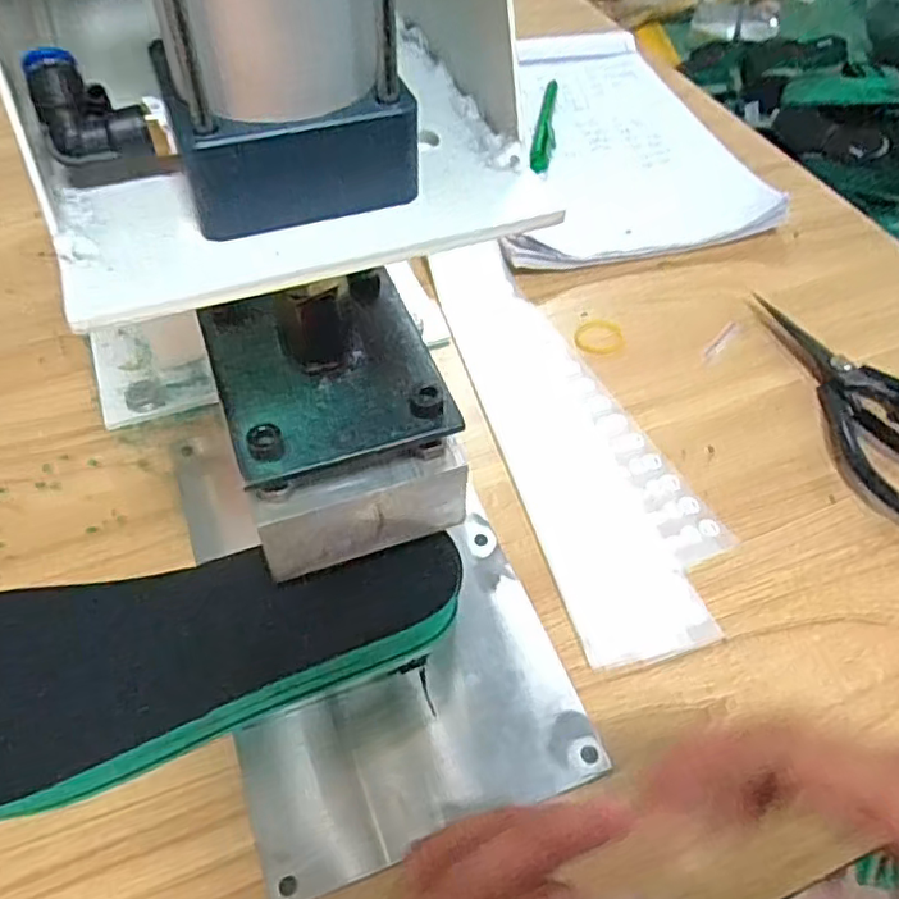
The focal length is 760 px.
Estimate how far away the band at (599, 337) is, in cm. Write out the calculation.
Edge pixels: (574, 337), (623, 337)
Physical size across the line of sight ≈ 3.1 cm
Apparent size = 623 − 574 = 49 px
Distance from the camera = focal length × physical size ÷ apparent size = 760 × 3.1 ÷ 49 = 48.1 cm
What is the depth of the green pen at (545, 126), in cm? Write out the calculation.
Edge pixels: (553, 79), (537, 174)
Physical size across the line of sight ≈ 7.8 cm
Apparent size = √((553 − 537)² + (174 − 79)²) = 96 px
Distance from the camera = focal length × physical size ÷ apparent size = 760 × 7.8 ÷ 96 = 61.8 cm
